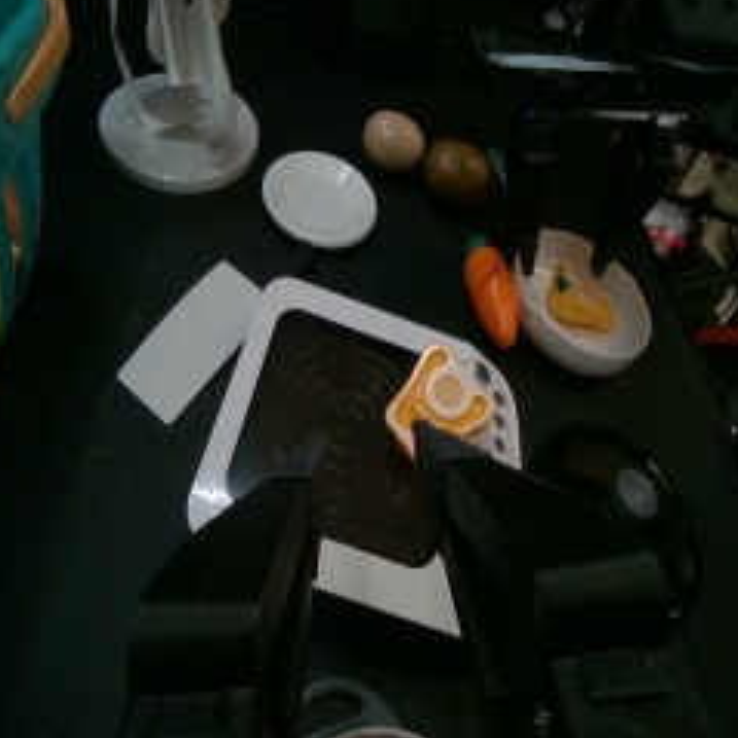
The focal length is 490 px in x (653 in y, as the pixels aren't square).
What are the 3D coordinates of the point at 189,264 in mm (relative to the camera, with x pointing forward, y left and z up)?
(362, 135, 59)

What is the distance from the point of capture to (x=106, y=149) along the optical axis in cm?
40.3

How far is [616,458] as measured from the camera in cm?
34.3

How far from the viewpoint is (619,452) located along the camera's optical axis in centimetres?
34.7

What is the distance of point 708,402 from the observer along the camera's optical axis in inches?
16.30

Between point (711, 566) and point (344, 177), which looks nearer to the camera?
point (711, 566)

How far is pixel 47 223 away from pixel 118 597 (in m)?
0.23

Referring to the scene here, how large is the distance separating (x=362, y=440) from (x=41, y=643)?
17.4cm

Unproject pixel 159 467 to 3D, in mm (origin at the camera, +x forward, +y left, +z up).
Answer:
(278, 122, -43)

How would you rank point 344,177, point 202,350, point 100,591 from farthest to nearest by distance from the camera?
point 344,177 > point 202,350 > point 100,591

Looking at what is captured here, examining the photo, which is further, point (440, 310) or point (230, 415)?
point (440, 310)

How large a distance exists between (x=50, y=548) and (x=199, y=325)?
0.444 ft

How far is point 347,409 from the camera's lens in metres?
0.29

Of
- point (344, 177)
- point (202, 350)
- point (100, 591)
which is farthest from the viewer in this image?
point (344, 177)

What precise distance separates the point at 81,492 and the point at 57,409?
0.156 ft

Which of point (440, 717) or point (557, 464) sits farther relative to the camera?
point (557, 464)

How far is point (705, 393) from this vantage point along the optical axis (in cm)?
41.9

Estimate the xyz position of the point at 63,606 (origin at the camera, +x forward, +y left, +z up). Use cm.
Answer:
(23.3, 15.0, -8.8)

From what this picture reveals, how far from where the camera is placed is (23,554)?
0.24 m

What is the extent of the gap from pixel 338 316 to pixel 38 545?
0.19 m

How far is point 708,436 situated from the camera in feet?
1.29

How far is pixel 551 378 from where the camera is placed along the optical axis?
385mm

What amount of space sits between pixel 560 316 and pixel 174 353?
0.988ft
